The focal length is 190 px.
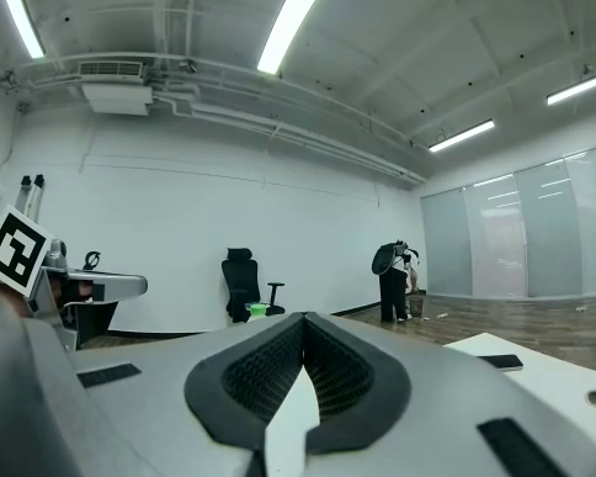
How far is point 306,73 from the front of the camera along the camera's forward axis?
85.90 inches

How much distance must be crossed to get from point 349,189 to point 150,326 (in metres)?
3.648

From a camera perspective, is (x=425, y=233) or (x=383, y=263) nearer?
(x=383, y=263)

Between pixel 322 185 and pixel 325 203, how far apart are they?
1.057 feet

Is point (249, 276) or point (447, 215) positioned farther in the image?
point (447, 215)

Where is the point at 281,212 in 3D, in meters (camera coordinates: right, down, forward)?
(-0.242, -0.370, 2.660)

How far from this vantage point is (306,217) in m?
2.821

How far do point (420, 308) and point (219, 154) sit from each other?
381.9 cm

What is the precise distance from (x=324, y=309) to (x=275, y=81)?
350.5 centimetres

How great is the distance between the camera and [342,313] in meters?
2.994

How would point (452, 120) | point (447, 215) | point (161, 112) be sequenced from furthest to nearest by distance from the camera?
point (447, 215) > point (452, 120) > point (161, 112)

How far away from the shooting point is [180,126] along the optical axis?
2079mm

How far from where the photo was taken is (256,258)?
247.1 centimetres

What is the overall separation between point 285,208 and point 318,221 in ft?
1.915

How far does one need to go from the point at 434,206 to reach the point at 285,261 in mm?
3643

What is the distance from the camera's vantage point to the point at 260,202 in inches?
99.66

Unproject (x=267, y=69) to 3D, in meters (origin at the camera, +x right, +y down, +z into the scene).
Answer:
(-0.303, -1.565, 1.332)

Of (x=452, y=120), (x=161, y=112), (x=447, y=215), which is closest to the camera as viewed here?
(x=161, y=112)

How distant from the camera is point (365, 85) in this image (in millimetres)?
2206

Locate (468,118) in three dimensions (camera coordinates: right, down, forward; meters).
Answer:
(3.390, -2.298, 2.404)

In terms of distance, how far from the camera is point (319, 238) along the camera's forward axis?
9.505ft

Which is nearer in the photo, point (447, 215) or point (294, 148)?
point (294, 148)

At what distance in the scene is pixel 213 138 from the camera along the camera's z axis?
228.4 centimetres
